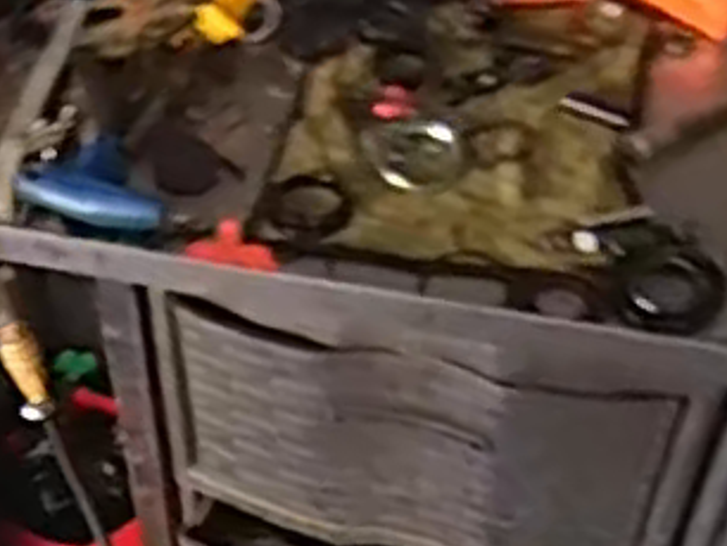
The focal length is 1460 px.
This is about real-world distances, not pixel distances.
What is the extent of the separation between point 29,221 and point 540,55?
1.090 ft

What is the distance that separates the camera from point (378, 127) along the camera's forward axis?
886 millimetres

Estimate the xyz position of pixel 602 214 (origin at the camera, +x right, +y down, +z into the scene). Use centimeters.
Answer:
(13.0, -3.1, 83.4)

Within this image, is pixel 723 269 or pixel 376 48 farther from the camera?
pixel 376 48

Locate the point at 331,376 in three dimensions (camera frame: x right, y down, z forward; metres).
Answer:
(-0.019, 0.062, 0.881)

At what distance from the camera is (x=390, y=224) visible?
84.2 centimetres

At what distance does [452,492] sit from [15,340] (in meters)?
0.29

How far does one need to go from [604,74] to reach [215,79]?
0.24 metres

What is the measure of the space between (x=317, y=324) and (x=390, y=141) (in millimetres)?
124

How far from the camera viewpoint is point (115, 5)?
0.92 m

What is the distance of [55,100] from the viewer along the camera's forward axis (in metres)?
0.86

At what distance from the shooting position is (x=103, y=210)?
32.16 inches

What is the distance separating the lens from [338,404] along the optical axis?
2.956 ft

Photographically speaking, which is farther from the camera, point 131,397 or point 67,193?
point 131,397

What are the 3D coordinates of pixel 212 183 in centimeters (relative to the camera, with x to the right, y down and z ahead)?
(-8.9, -5.2, 85.9)

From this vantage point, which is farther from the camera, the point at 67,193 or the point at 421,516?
the point at 421,516

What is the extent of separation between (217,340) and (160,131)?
5.10 inches

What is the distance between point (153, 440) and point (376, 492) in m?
0.16

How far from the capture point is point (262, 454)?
95.9 centimetres

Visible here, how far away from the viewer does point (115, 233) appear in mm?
826

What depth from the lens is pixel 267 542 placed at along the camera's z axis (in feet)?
3.39
